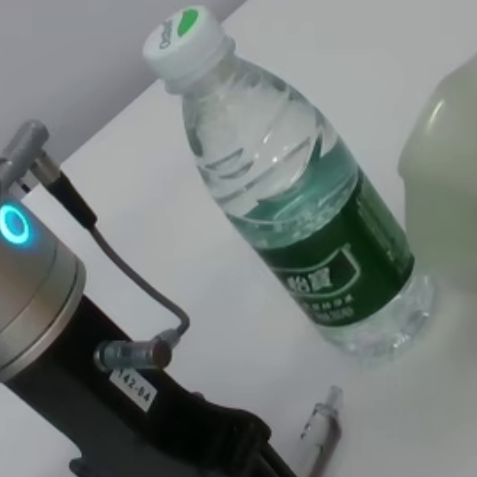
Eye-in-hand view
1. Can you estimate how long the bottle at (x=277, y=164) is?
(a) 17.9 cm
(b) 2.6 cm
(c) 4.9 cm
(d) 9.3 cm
a
